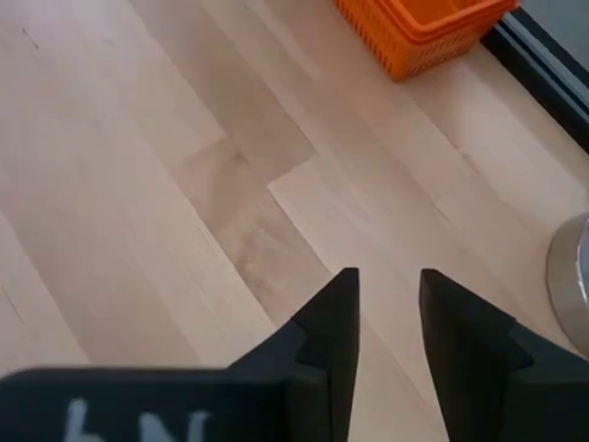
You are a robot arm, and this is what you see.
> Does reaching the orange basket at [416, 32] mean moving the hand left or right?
right
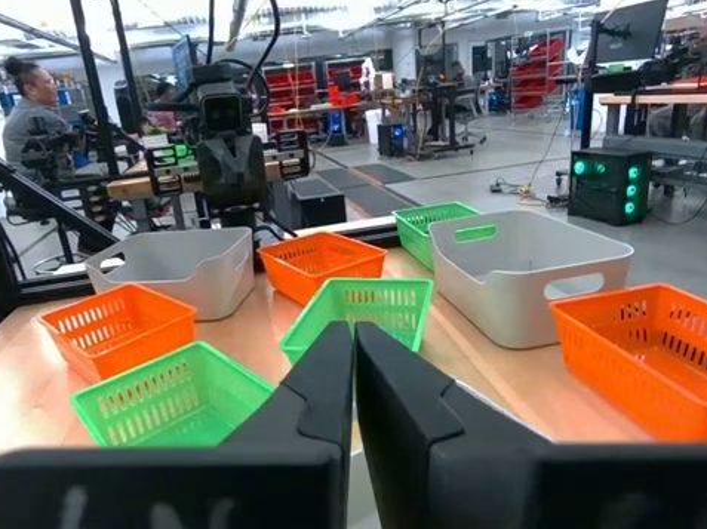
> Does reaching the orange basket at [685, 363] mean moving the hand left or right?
right
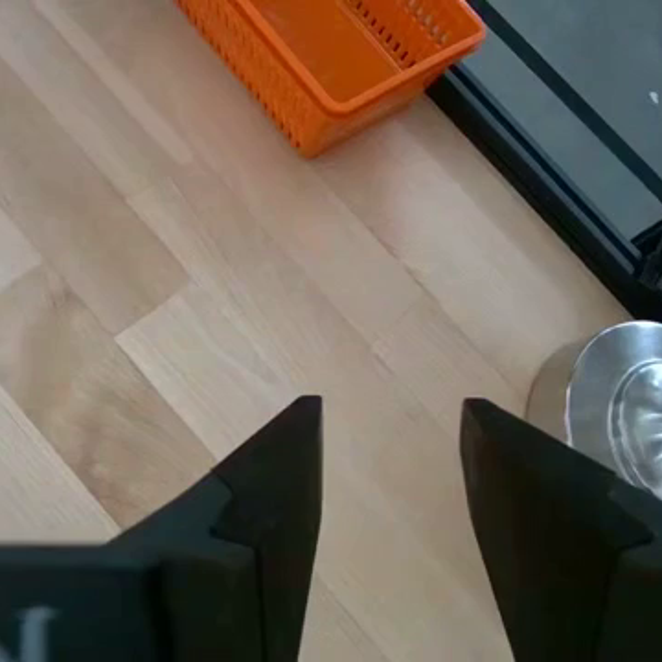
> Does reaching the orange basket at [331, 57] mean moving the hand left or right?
left
